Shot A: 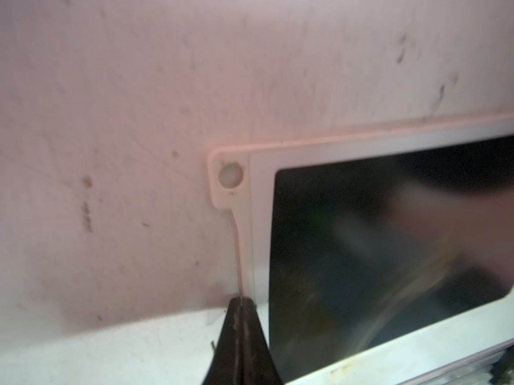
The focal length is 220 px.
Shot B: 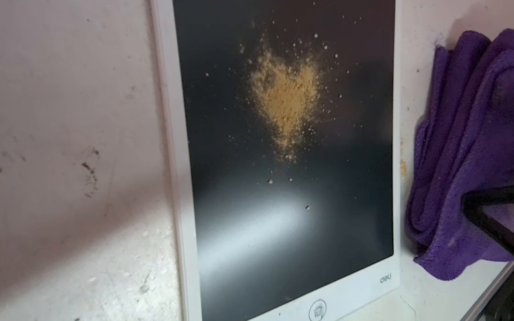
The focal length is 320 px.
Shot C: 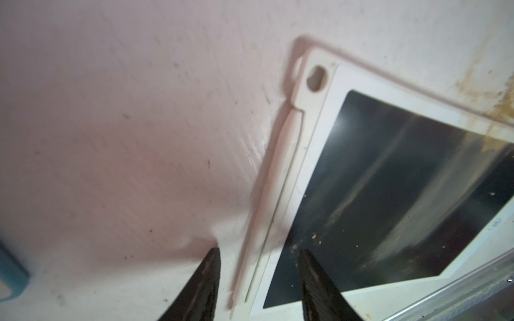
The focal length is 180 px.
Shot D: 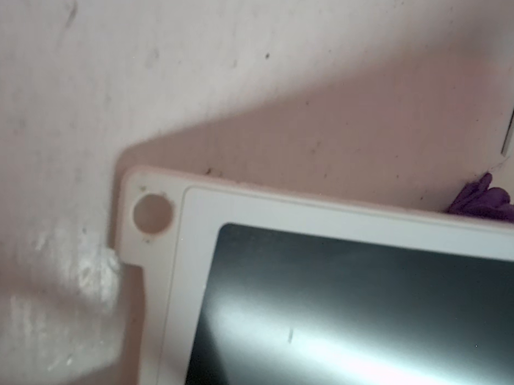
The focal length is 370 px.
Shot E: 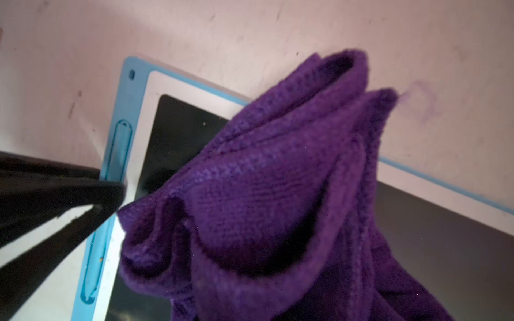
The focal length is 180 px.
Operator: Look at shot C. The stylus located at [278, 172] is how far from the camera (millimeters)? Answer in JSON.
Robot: {"value_mm": 86}
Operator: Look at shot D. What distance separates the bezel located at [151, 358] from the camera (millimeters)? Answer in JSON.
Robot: {"value_mm": 77}
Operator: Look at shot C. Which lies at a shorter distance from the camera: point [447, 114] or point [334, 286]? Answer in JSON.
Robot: {"value": "point [334, 286]"}
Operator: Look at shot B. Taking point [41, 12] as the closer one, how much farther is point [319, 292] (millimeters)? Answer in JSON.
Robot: {"value_mm": 70}
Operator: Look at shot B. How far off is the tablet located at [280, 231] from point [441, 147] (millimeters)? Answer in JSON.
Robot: {"value_mm": 133}
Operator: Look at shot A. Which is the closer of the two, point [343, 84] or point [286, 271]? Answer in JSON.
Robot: {"value": "point [343, 84]"}
